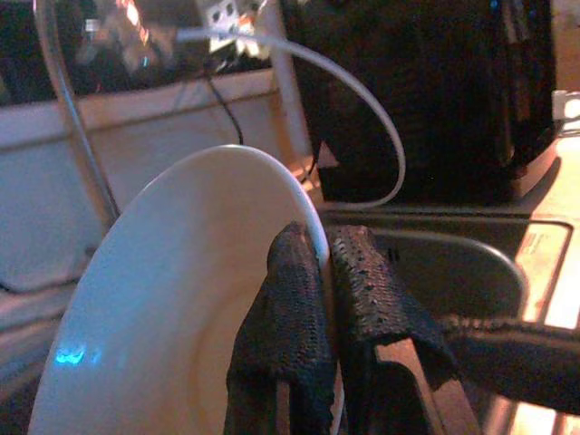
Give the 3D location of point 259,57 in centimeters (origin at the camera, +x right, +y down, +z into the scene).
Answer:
(-6.2, -28.2, 63.5)

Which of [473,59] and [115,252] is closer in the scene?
[115,252]

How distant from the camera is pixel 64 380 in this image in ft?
0.523

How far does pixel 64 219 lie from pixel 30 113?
12.9 centimetres

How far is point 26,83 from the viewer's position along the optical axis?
1.604 ft

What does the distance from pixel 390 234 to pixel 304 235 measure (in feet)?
1.308

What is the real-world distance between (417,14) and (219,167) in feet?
1.237

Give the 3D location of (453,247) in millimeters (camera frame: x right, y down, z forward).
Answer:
(179, 31, 416)

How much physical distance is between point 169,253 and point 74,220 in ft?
1.183

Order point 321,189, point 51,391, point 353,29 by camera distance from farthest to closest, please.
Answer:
point 321,189
point 353,29
point 51,391

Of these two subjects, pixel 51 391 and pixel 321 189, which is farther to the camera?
pixel 321 189

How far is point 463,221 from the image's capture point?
1.406 ft

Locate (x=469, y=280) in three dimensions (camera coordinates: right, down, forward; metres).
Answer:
(0.189, 0.065, 0.399)

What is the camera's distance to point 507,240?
1.218 ft

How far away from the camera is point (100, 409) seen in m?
0.160

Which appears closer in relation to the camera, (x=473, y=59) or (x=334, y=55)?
(x=473, y=59)

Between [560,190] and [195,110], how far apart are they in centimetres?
49.5

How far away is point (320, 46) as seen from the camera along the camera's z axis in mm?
499

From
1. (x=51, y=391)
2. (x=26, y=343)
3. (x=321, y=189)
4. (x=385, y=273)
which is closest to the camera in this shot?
(x=385, y=273)

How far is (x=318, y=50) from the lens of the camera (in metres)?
0.501

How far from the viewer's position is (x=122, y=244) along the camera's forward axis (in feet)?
0.577

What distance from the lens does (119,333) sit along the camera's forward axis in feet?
0.572

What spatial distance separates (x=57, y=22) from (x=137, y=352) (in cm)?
35.6
